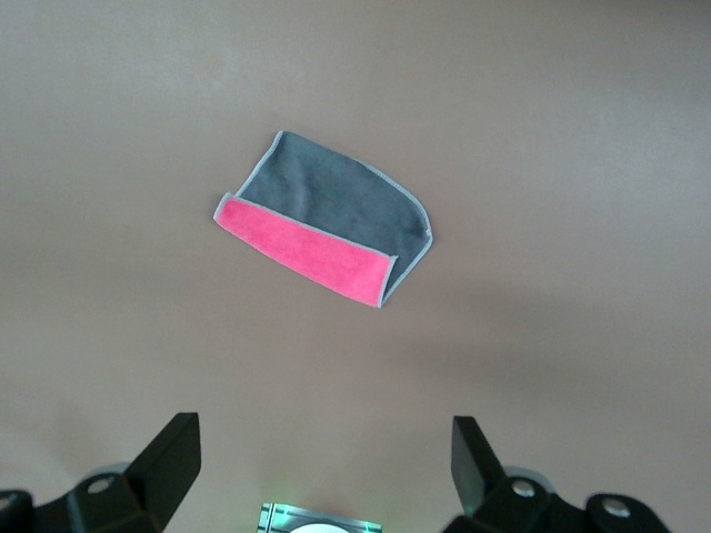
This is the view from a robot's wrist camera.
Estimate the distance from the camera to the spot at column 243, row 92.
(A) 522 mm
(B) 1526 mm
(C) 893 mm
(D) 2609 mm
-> (A) 522 mm
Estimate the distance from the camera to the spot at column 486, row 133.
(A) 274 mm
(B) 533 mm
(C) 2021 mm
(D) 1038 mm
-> (B) 533 mm
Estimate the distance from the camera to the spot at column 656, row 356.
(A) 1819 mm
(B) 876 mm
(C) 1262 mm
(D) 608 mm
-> (D) 608 mm
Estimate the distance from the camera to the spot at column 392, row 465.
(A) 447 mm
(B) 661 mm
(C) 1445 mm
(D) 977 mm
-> (B) 661 mm
